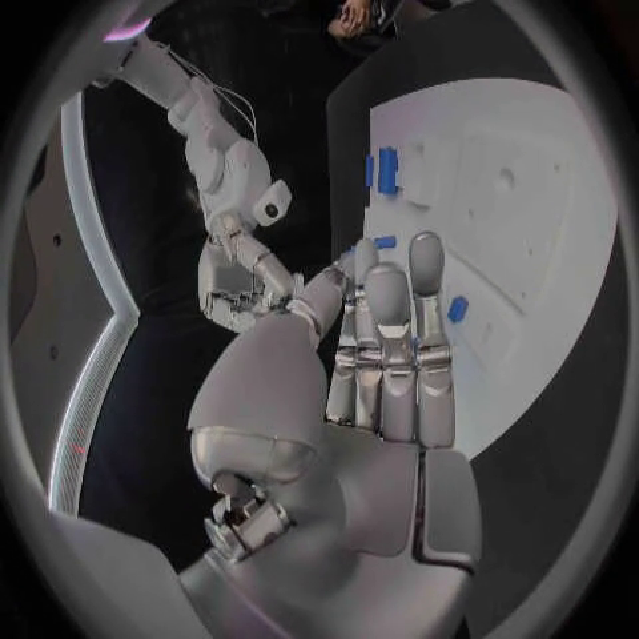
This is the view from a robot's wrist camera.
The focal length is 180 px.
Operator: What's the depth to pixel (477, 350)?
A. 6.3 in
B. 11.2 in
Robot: A.
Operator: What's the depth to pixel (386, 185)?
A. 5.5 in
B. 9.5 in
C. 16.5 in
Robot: B.
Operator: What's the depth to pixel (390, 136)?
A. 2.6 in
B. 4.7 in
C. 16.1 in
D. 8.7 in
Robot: D.
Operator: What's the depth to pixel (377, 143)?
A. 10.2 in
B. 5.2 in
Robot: A.
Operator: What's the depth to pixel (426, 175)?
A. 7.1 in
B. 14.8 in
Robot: A.
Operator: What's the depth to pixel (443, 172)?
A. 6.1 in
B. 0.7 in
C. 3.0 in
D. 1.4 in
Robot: A.
